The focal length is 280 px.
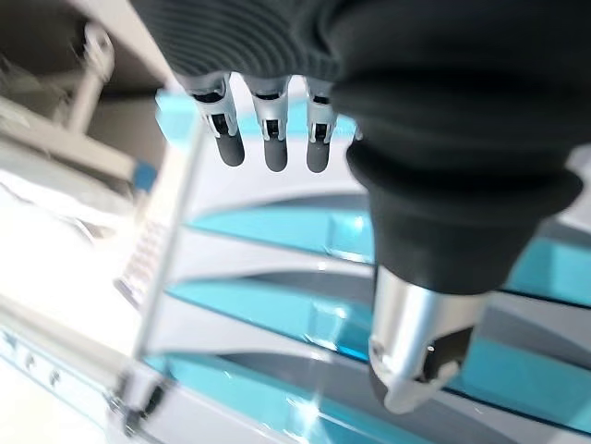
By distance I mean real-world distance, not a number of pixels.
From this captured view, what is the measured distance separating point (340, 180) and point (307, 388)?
0.155 metres

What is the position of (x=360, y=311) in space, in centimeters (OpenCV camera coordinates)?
(4.8, 4.7, 19.0)

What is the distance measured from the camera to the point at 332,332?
0.196 meters

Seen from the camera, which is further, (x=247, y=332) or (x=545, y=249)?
(x=247, y=332)

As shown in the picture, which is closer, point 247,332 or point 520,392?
point 520,392

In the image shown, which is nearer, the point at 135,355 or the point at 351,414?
the point at 351,414

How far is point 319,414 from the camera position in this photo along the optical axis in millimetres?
193

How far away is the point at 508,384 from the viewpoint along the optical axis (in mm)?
152

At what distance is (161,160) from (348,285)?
53.56 inches

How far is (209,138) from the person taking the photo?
30.8 centimetres

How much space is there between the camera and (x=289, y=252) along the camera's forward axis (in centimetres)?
22.5

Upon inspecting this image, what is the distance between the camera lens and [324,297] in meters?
0.204

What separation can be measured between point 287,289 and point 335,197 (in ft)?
0.266

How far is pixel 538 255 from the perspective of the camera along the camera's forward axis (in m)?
0.157

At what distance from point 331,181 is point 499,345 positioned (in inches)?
5.90

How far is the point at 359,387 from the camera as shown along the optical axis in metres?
0.184

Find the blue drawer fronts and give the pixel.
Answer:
(278, 232)

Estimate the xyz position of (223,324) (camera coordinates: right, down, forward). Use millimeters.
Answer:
(-57, 70, 241)
